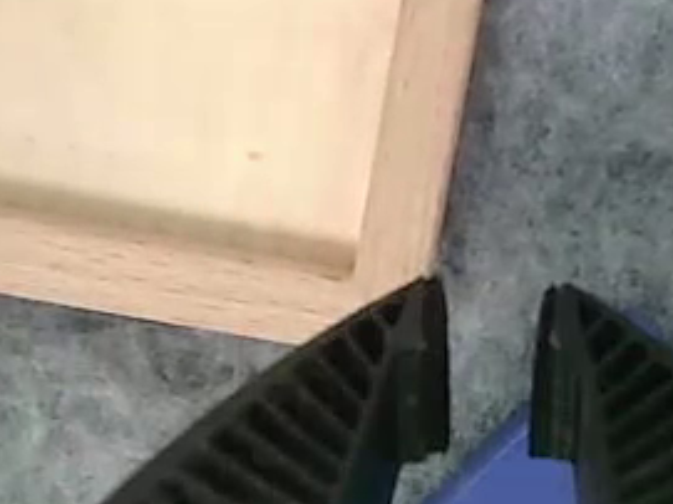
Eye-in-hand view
what depth is pixel <145, 502> at
Answer in cm. Reply in plain English.

That's 9.7 cm.

Please tell me the depth of pixel <100, 281> as seen from the camera. Answer in cm. Reply in plain English.

It's roughly 15.4 cm from the lens.

Pixel <194, 482> or pixel <127, 435>: which one is farther away from the camera? Reply in plain English.

Pixel <127, 435>, by depth.

Check: pixel <592, 393> nearer than 20 cm to camera?

yep

Compute the depth of pixel <209, 1> in camera coordinates. Answer in cm. Reply in plain English.

Depth: 15.5 cm.

Could you estimate how far pixel <160, 408> is from the camera in cm? Reply in plain English.

It's 16.6 cm away.

Can you measure pixel <100, 281> to pixel <145, 502> in cm? Reply in plain English.

I'd say 6.1 cm.

From pixel <160, 408>, how far is pixel <592, 393> in cm? Reply in plain English.

My estimate is 7.3 cm.

